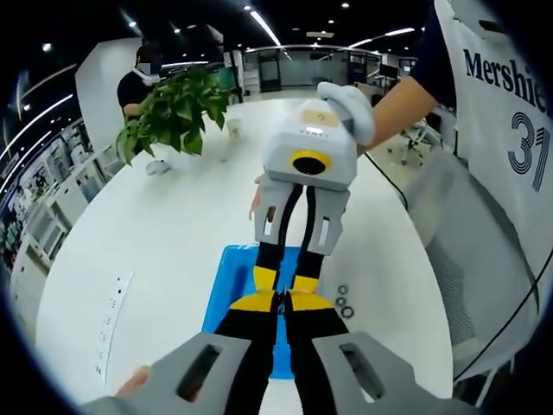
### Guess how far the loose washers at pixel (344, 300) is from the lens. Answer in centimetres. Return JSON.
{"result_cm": 22.4}

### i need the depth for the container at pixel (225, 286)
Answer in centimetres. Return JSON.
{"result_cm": 22.7}

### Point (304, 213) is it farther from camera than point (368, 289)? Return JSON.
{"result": true}

